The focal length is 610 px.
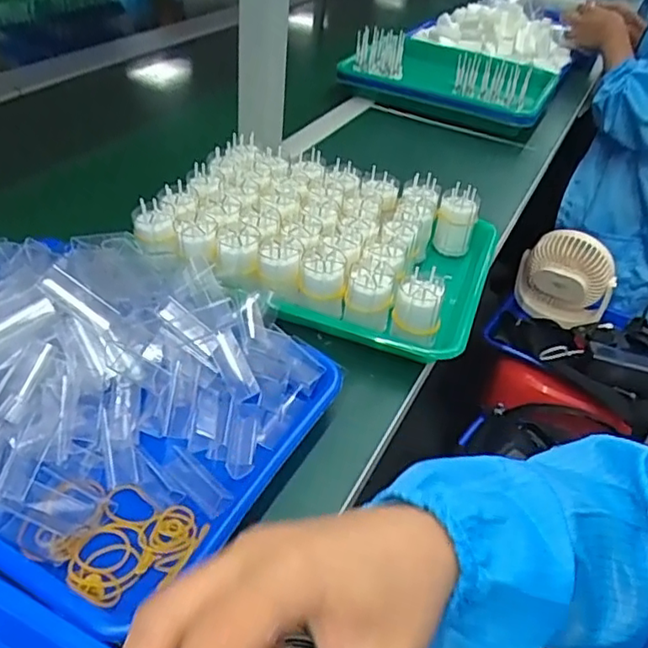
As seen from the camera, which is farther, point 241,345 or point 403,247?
point 403,247

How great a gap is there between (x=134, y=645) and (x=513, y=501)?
184 millimetres

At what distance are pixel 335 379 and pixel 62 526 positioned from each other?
21.1 centimetres

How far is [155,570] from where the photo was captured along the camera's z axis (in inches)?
14.09

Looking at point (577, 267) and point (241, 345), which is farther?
point (577, 267)

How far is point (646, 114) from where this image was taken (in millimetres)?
1010

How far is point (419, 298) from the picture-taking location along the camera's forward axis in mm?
496

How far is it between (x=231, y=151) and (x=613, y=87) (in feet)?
2.37

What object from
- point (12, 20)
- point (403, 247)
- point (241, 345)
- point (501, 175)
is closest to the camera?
point (241, 345)

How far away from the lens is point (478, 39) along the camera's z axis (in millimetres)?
1147

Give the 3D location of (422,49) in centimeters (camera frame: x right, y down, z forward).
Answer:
(17.1, -47.9, 106.8)

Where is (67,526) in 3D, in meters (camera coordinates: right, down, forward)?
(-0.157, 0.124, 0.376)

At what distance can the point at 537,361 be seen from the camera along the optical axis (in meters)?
1.04

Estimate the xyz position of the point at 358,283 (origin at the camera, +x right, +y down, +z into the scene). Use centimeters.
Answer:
(2.8, -3.4, 50.8)

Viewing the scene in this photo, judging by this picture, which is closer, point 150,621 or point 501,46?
point 150,621

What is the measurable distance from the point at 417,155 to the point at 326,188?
42.1cm

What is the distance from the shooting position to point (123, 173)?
1.77 metres

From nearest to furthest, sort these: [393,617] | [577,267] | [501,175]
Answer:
[393,617], [501,175], [577,267]

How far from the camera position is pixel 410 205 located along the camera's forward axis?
60.8cm

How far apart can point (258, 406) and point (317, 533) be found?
22.1 cm

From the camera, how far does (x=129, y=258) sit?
18.97 inches

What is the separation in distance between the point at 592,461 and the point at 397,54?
0.82m

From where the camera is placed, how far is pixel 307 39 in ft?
8.91
